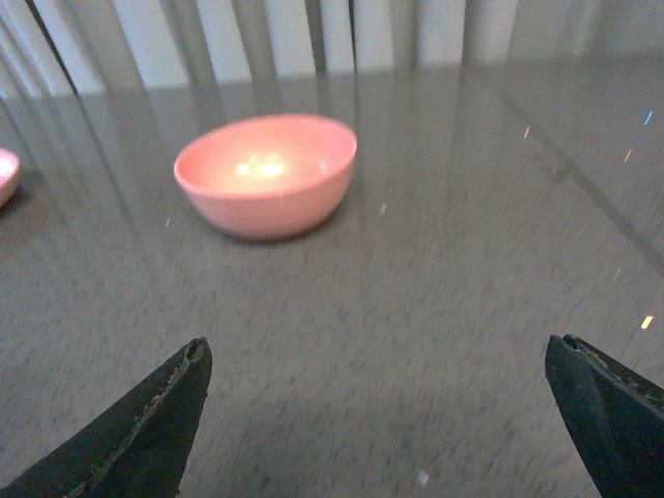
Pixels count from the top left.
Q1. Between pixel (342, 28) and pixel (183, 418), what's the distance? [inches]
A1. 27.0 inches.

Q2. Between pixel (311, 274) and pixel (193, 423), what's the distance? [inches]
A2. 7.6 inches.

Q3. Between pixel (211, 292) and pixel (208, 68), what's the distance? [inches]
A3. 22.0 inches.

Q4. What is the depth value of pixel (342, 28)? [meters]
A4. 0.647 meters.

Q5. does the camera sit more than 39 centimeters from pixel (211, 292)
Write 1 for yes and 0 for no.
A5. 0

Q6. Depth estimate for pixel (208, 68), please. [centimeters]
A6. 70.0 centimeters.

